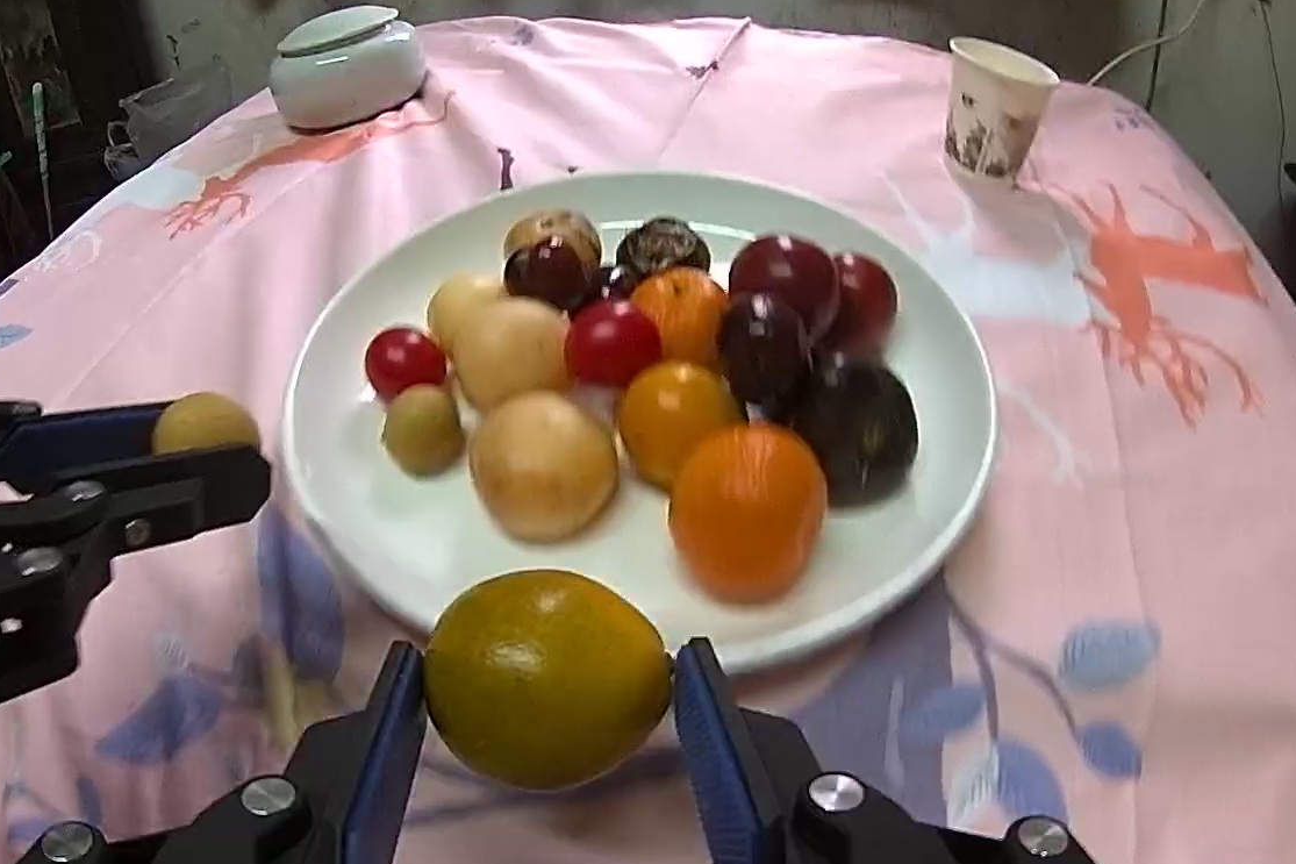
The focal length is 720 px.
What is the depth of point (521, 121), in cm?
46.6
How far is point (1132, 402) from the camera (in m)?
0.23
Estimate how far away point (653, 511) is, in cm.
22.9
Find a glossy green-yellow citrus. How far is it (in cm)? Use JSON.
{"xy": [549, 679], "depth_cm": 10.8}
